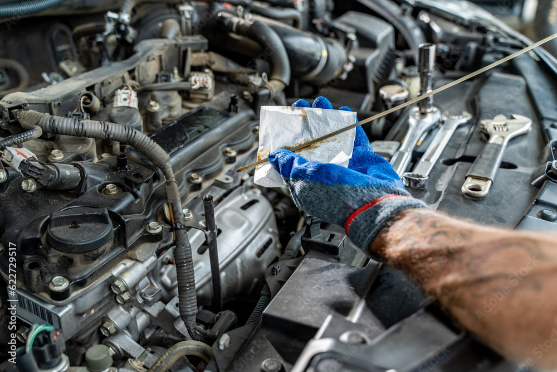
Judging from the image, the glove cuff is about 0.081 meters long.
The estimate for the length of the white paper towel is 0.129 meters.
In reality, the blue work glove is 0.103 meters wide.
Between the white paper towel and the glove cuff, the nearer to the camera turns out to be the glove cuff.
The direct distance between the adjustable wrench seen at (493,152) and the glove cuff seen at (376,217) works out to 0.419 meters.
